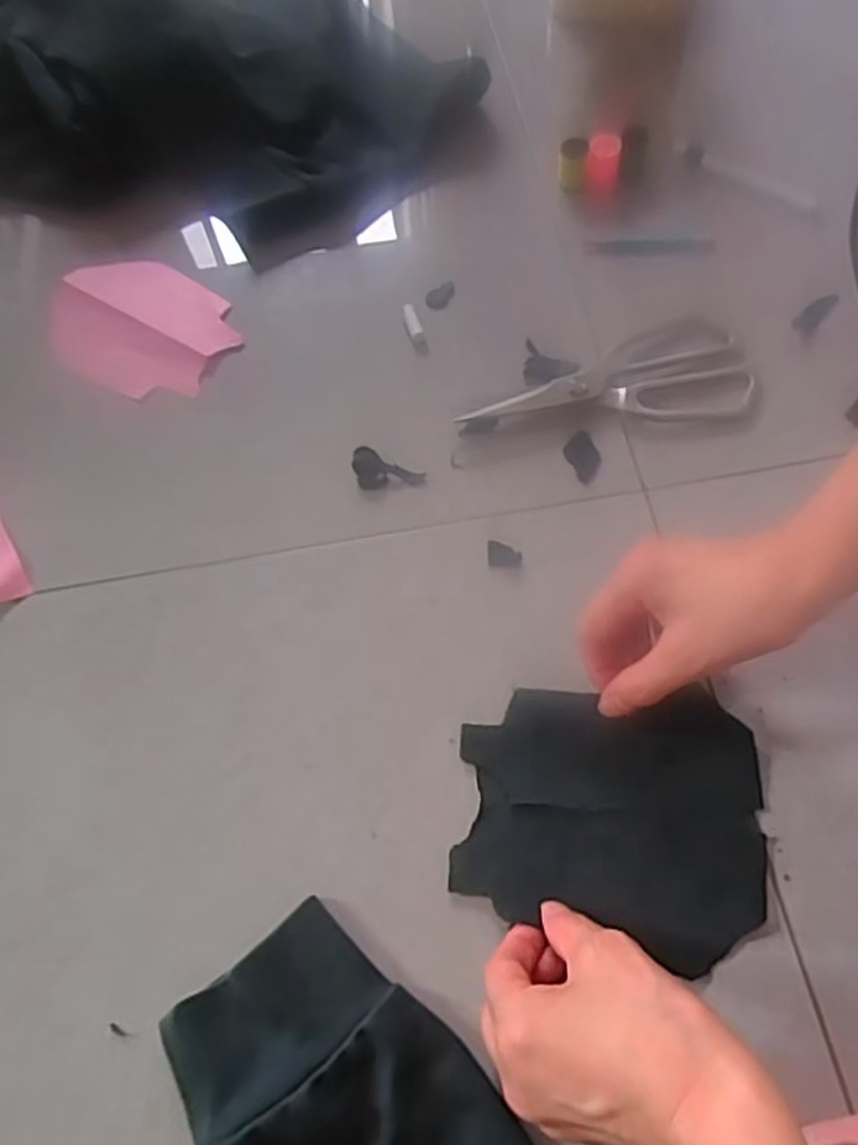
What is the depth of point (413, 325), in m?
0.54
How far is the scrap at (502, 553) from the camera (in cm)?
46.1
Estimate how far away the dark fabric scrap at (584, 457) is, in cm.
49.1
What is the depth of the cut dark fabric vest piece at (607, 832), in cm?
38.9
